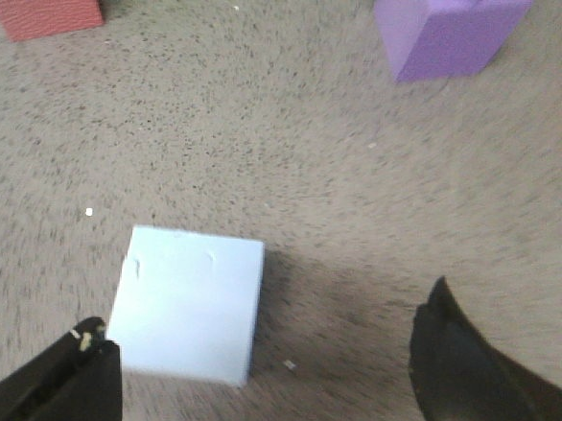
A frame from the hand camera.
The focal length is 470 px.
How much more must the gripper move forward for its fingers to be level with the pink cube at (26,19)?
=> Approximately 0.22 meters.
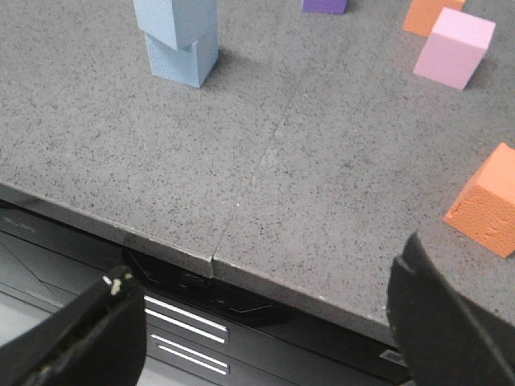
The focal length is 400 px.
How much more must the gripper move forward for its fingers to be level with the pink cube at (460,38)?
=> Approximately 0.37 meters.
